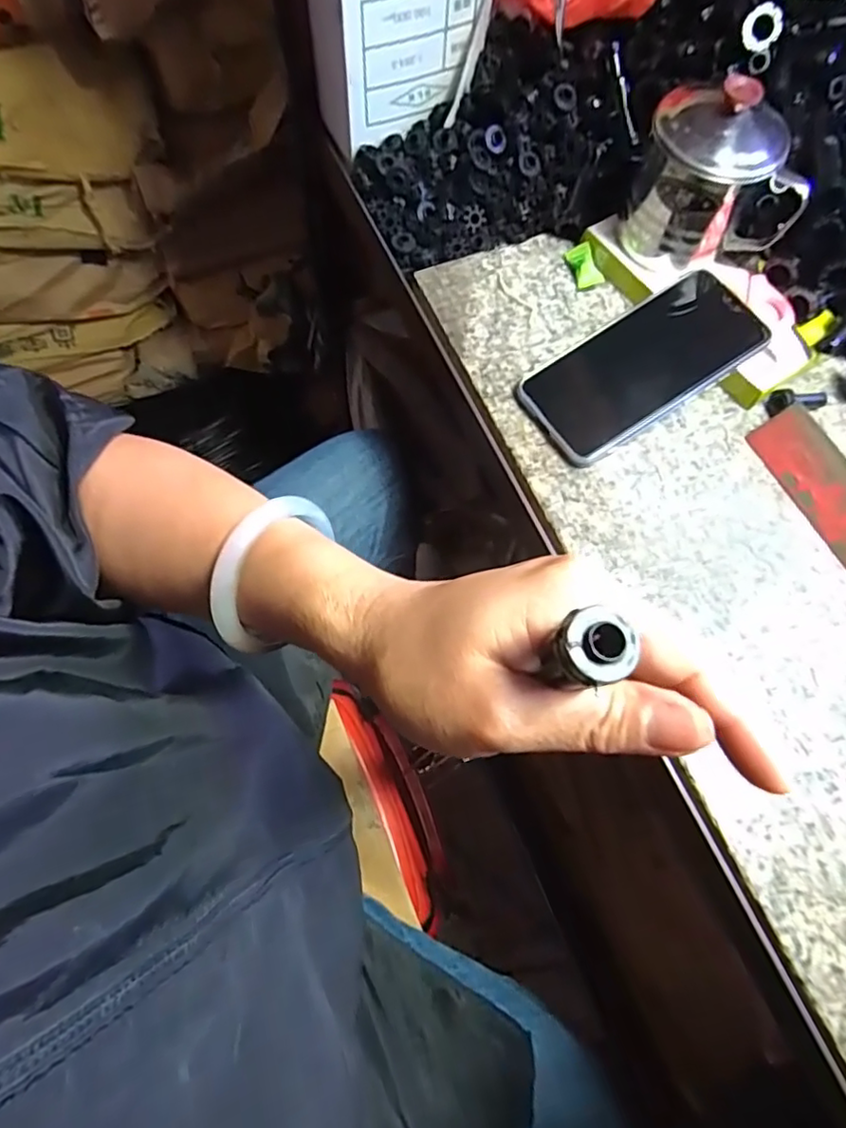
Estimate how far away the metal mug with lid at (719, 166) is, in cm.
39.1
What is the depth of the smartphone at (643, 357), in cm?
39.4
